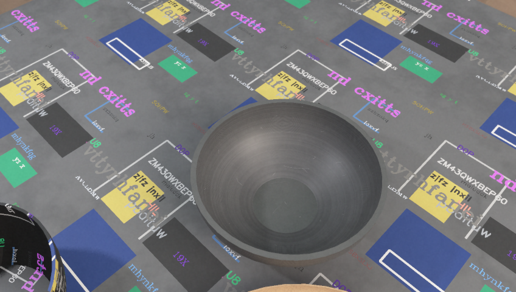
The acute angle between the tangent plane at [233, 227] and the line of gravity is 51 deg.
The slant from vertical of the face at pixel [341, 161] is 47 deg.
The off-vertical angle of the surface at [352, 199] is 48 deg.
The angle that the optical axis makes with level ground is 51 deg.
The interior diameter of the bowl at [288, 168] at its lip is 16.0 cm.
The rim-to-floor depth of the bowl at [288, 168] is 5.8 cm.
